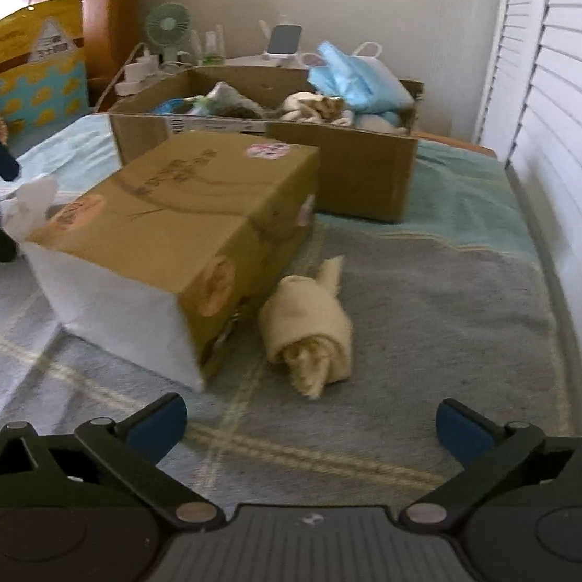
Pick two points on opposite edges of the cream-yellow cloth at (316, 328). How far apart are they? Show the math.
Actual size: about 3.8 cm
Edge pixels: (262, 336), (351, 324)
Size in pixels = sqrt((351 - 262)^2 + (336 - 324)^2) = 90 px
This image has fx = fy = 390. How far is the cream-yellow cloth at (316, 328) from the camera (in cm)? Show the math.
Distance = focal length * actual size / size in pixels = 390 * 3.8 / 90 = 16.5 cm
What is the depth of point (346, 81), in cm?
25.2
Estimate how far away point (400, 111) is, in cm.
25.8
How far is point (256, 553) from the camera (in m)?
0.045
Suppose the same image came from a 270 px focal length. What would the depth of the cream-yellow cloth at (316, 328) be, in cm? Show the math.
Distance = focal length * actual size / size in pixels = 270 * 3.8 / 90 = 11.4 cm
